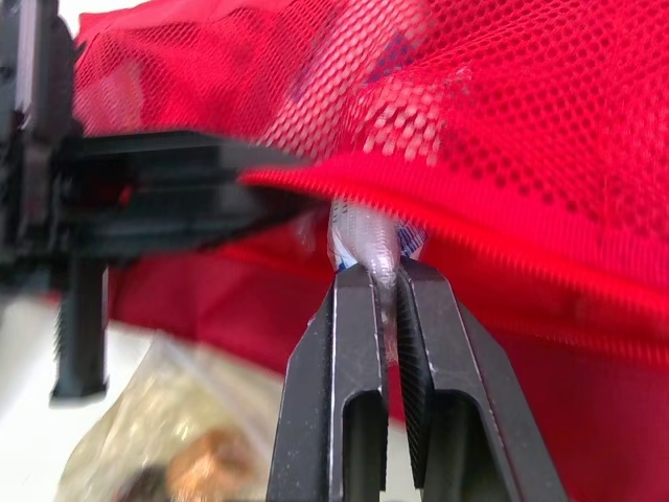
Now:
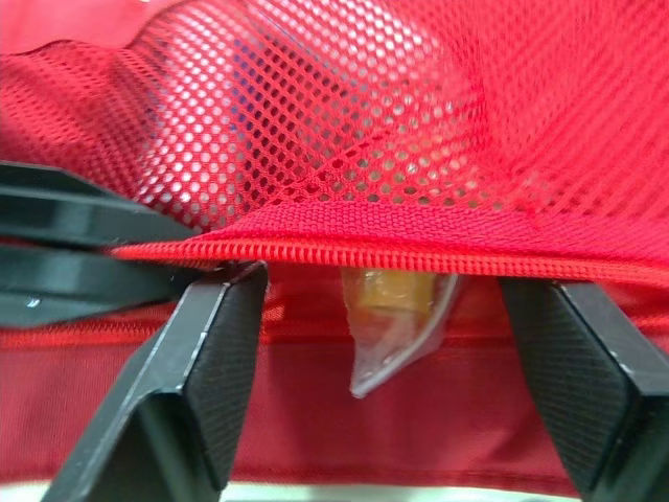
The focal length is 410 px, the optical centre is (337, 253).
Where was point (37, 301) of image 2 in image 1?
moved
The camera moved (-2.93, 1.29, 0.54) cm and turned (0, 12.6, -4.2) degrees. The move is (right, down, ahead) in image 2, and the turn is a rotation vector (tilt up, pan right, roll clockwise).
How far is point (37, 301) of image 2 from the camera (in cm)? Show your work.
In image 1: it moved, so can't triangulate
Depth by eye: about 8.5 cm
